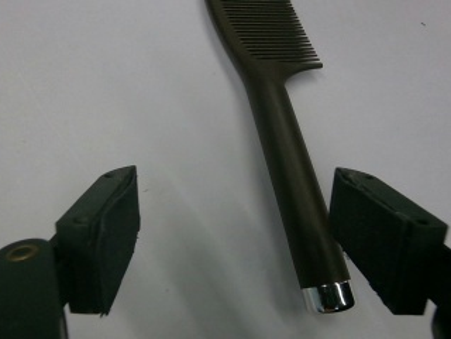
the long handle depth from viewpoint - 4.2 inches
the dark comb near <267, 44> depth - 6.4 inches
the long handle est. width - 0.7 inches
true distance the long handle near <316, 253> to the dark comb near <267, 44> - 4.3 inches
